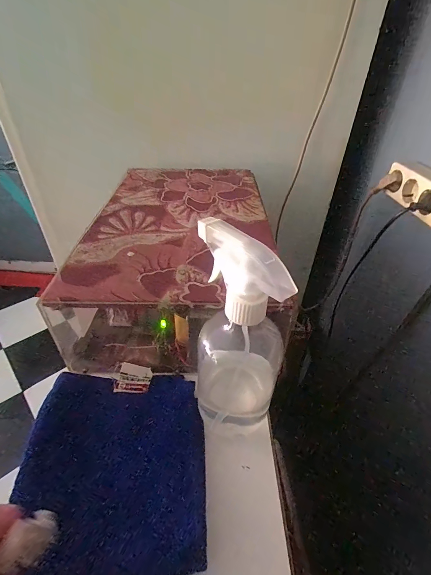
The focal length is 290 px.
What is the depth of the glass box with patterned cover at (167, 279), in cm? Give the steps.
Endpoints: (227, 169), (92, 374)
Actual span ~ 38.4 cm
Span in pixels = sqrt((227 - 92)**2 + (374 - 169)**2) = 245 px
Depth = focal length * actual span / span in pixels = 290 * 38.4 / 245 = 45.5 cm
